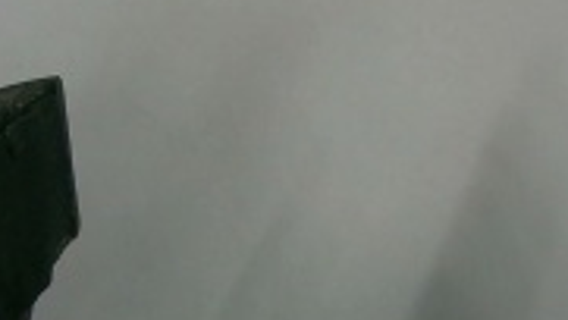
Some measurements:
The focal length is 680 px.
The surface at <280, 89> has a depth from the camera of 16.0 centimetres.
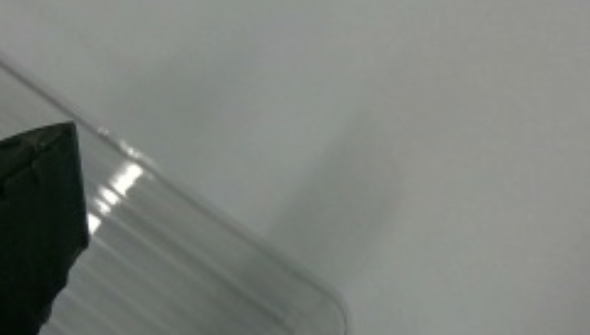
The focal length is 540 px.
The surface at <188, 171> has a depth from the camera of 22.5 centimetres.
